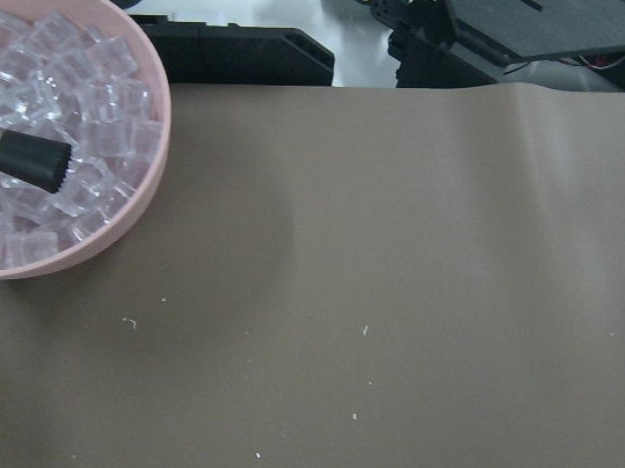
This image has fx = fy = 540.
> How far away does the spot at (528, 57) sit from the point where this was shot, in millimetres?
It's 454 millimetres away.
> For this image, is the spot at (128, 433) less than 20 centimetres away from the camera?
no
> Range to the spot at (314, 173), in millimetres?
I'd estimate 426 millimetres.
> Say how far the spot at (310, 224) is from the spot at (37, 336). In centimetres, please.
It's about 20.6 centimetres.
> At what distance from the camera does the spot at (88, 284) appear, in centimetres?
Looks like 38.7 centimetres.
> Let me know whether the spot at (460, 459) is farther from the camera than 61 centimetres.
no
